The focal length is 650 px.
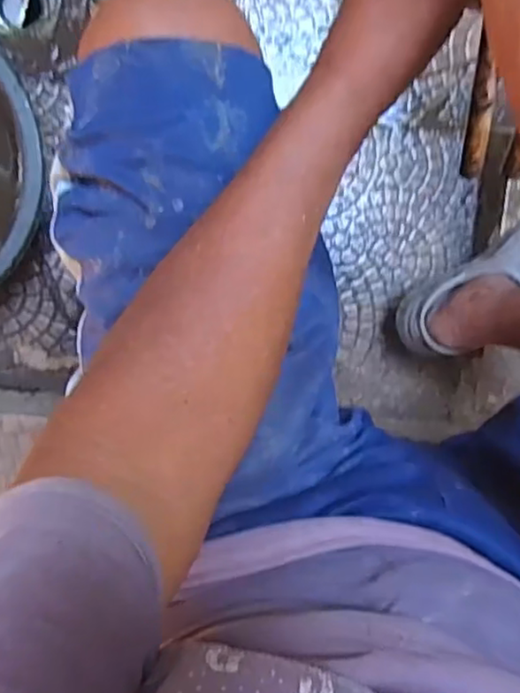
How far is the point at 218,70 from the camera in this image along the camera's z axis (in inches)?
14.23

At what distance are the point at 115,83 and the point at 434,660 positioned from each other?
13.15 inches

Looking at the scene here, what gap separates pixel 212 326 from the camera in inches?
12.18

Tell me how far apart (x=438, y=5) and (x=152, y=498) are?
0.914 feet

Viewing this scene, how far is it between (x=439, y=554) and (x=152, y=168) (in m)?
0.259

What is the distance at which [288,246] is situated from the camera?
332 mm

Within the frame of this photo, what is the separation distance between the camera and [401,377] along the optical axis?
93.6 cm

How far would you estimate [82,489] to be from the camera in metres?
0.271

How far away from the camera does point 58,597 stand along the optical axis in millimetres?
232

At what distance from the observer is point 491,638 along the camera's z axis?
335 millimetres

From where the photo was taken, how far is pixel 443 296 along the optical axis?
0.824 metres

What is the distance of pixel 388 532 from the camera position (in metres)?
0.359

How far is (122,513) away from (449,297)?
636 mm

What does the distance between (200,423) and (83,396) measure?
0.056 meters

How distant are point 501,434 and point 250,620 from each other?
0.281 metres

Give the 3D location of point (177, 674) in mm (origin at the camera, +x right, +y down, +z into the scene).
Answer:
(-30, 114, 233)

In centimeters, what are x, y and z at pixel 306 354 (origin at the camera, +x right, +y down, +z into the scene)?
(2.7, 0.3, 40.1)

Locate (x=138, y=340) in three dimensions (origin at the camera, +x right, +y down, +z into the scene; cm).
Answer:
(-5.8, -0.4, 30.5)
